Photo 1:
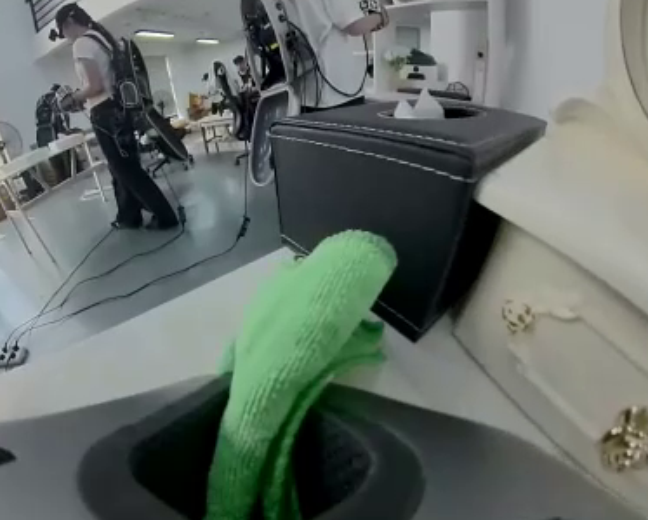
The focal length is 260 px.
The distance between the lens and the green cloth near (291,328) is 0.07 meters.
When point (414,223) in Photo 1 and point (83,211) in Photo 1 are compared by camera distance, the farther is point (83,211) in Photo 1.
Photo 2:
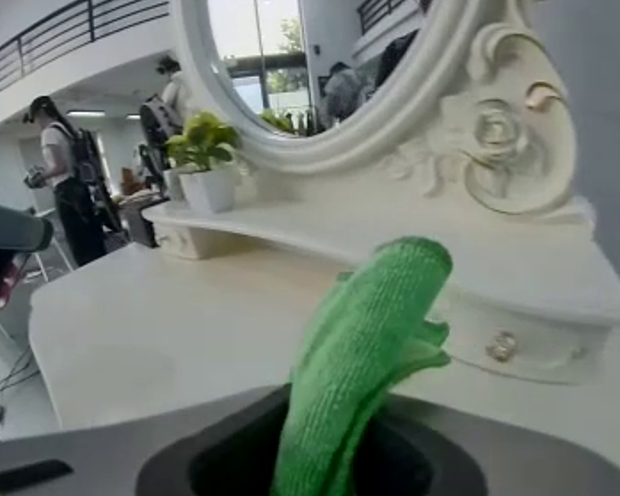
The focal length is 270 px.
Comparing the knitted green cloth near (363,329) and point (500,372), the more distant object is point (500,372).
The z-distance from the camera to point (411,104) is 0.25 meters.
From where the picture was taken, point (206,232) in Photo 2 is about 0.48 meters away.
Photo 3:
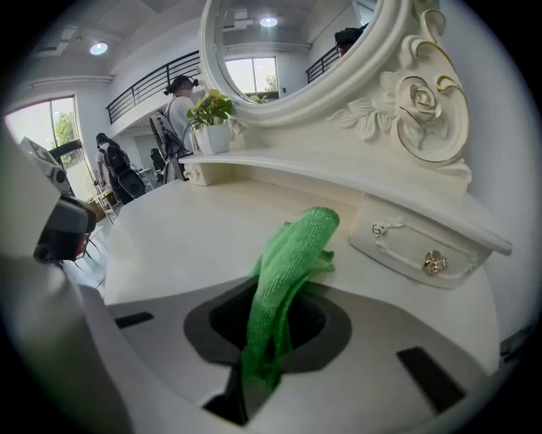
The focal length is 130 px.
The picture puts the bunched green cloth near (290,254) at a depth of 0.07 meters.
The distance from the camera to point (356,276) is 0.11 meters.
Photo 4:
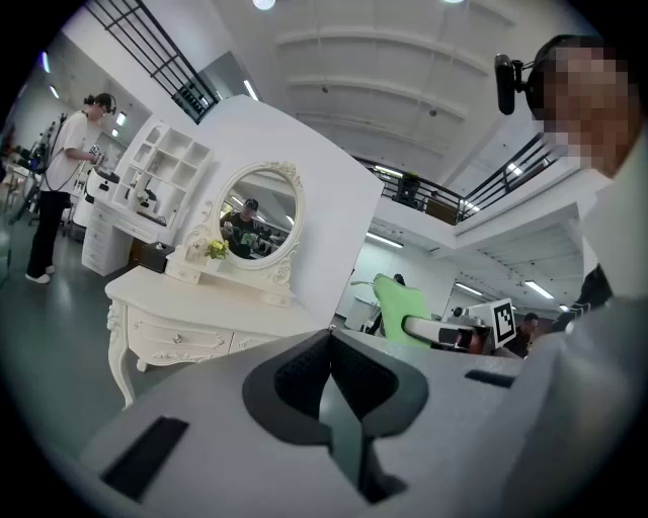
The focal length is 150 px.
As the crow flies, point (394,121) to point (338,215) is 4.94 meters.
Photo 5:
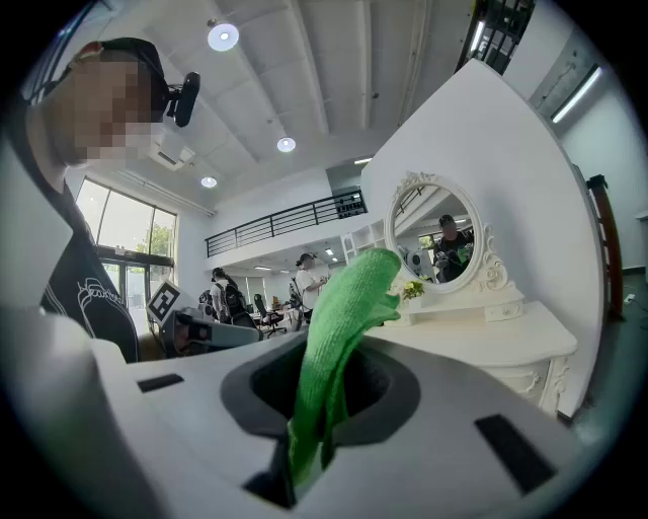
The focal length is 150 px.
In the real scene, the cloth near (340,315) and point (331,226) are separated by 4.49 meters, point to point.
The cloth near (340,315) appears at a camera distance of 0.07 meters.
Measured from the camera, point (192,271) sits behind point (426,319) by 3.50 meters.
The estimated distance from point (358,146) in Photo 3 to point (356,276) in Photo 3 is 0.19 meters.
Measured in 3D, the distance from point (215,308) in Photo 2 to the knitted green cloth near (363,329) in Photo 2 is 0.31 meters.
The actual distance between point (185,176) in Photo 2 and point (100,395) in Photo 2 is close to 0.32 meters.
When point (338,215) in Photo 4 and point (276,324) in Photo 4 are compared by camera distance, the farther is point (338,215) in Photo 4.
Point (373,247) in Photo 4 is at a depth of 3.94 meters.
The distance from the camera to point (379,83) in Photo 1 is 1.46 meters.
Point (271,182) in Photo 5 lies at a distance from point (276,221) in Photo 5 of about 1.49 meters.
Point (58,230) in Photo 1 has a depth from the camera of 1.70 meters.
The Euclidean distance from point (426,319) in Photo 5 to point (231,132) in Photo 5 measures 5.57 meters.
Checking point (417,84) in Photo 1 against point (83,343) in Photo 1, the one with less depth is point (83,343) in Photo 1.
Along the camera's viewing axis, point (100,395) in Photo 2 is 0.21 meters out.
